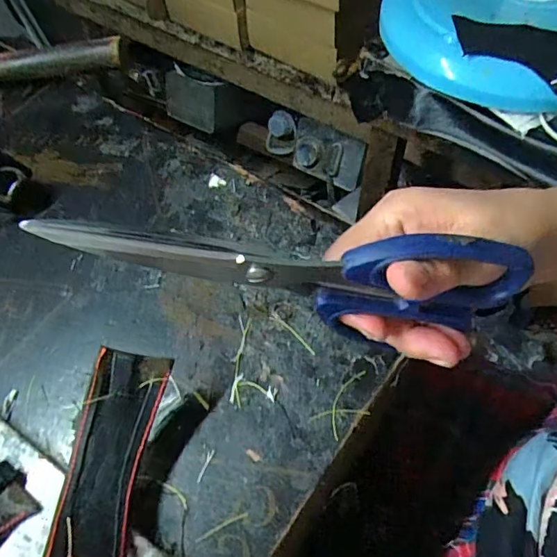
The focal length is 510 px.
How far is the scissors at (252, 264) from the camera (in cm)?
20.7
